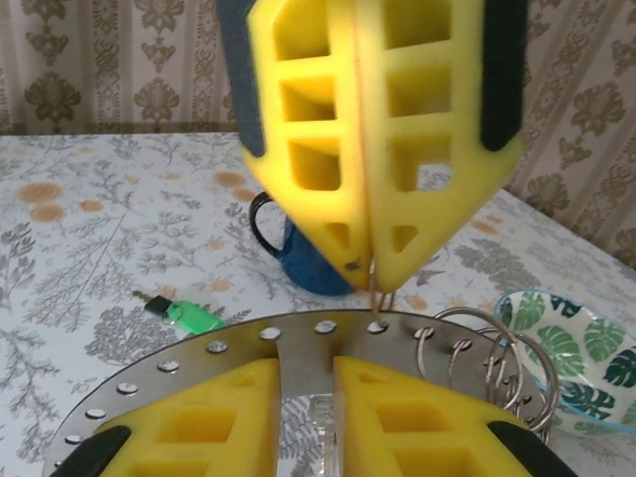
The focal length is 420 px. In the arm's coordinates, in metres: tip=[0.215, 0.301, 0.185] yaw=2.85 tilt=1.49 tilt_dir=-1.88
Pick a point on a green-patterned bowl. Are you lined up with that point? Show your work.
Green-patterned bowl: at (590, 358)
Where the gripper would land if lowered vertically: (307, 378)
Offset right in the picture ≈ 0.263 m
Offset up in the picture ≈ 0.169 m
Picture right, in the arm's axes = (cos(yaw), sin(yaw)) = (cos(2.85), sin(2.85)) = (-0.958, 0.287)
Picture up, in the arm's axes = (-sin(yaw), cos(yaw)) = (-0.287, -0.958)
Move = offset right × picture right + offset up × picture up = 0.263 × (-0.958, 0.287) + 0.169 × (-0.287, -0.958) = (-0.300, -0.086) m
Target = tip + move = (0.215, 0.301) + (-0.300, -0.086) = (-0.085, 0.215) m
Distance to move = √((-0.300)² + (-0.086)²) = 0.312 m
Lined up (within 0.02 m)? 0.312 ≥ 0.02, so no
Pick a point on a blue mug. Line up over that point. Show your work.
Blue mug: at (310, 261)
Where the gripper would land if lowered vertically: (307, 378)
Offset right in the picture ≈ 0.032 m
Offset up in the picture ≈ 0.226 m
Picture right, in the arm's axes = (cos(yaw), sin(yaw)) = (cos(2.85), sin(2.85)) = (-0.958, 0.287)
Picture up, in the arm's axes = (-sin(yaw), cos(yaw)) = (-0.287, -0.958)
Move = offset right × picture right + offset up × picture up = 0.032 × (-0.958, 0.287) + 0.226 × (-0.287, -0.958) = (-0.096, -0.207) m
Target = tip + move = (0.215, 0.301) + (-0.096, -0.207) = (0.119, 0.094) m
Distance to move = √((-0.096)² + (-0.207)²) = 0.228 m
Lined up already (within 0.02 m)? 0.228 ≥ 0.02, so no
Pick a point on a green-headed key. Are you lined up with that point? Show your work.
Green-headed key: at (185, 313)
Where the gripper would land if lowered vertically: (307, 378)
Offset right in the picture ≈ -0.059 m
Offset up in the picture ≈ 0.178 m
Picture right, in the arm's axes = (cos(yaw), sin(yaw)) = (cos(2.85), sin(2.85)) = (-0.958, 0.287)
Picture up, in the arm's axes = (-sin(yaw), cos(yaw)) = (-0.287, -0.958)
Move = offset right × picture right + offset up × picture up = -0.059 × (-0.958, 0.287) + 0.178 × (-0.287, -0.958) = (0.005, -0.187) m
Target = tip + move = (0.215, 0.301) + (0.005, -0.187) = (0.220, 0.114) m
Distance to move = √(0.005² + (-0.187)²) = 0.187 m
Lined up (within 0.02 m)? 0.187 ≥ 0.02, so no
